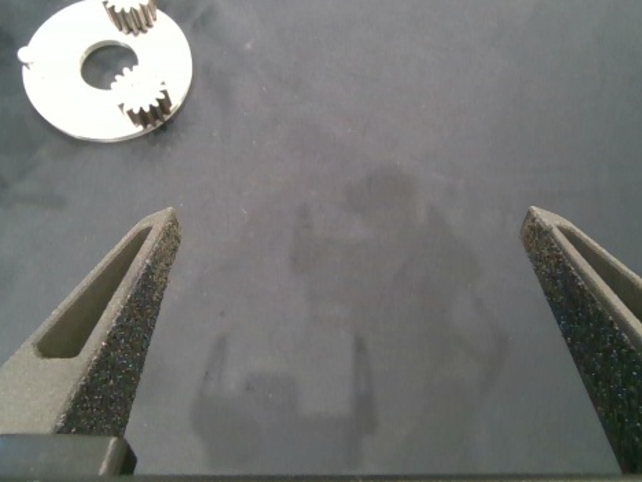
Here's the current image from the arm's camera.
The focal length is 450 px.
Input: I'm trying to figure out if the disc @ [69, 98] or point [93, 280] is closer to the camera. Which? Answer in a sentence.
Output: In the comparison between the disc @ [69, 98] and point [93, 280], the closer to the camera is point [93, 280].
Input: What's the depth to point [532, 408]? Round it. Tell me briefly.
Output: From the lens, point [532, 408] is about 34cm away.
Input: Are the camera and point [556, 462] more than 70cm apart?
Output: no
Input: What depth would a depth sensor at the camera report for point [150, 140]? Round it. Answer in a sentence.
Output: By my estimate, point [150, 140] is 37cm from the camera.
